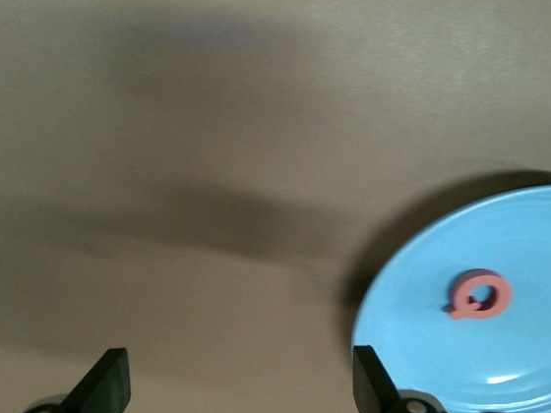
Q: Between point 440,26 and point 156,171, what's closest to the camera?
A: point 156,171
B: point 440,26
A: B: point 440,26
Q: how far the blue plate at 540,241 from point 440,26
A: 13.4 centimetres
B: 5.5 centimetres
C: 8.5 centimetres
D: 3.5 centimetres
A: A: 13.4 centimetres
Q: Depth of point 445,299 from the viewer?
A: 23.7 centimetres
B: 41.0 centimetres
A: A: 23.7 centimetres
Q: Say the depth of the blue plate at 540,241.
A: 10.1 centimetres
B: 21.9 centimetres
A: B: 21.9 centimetres
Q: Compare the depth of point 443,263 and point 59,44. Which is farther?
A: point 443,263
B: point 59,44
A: A: point 443,263
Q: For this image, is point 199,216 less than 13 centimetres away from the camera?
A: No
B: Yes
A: A: No
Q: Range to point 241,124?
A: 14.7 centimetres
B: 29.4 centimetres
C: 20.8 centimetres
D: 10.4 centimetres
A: C: 20.8 centimetres
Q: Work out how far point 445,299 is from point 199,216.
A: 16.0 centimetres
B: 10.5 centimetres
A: A: 16.0 centimetres
